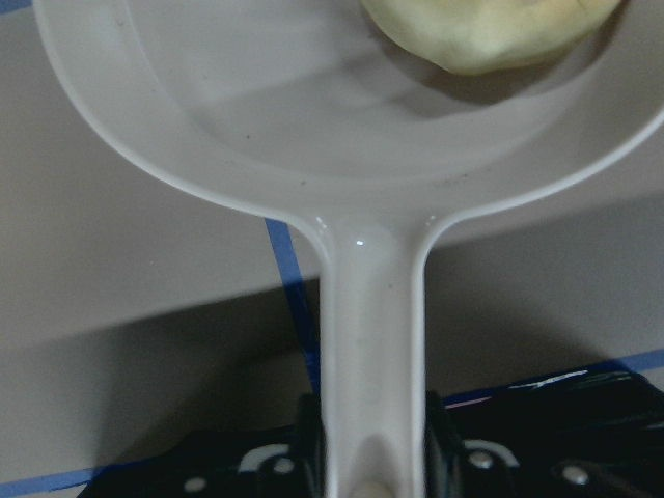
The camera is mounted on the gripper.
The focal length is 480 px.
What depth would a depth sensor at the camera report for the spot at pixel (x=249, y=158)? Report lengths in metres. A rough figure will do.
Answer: 0.21
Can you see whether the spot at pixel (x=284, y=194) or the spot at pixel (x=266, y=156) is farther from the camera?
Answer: spot at pixel (x=266, y=156)
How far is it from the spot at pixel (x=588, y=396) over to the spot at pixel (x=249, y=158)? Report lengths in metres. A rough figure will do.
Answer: 0.19
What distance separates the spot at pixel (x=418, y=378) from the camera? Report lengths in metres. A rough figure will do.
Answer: 0.14
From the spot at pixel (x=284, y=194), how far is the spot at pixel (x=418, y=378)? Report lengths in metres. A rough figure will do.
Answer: 0.08
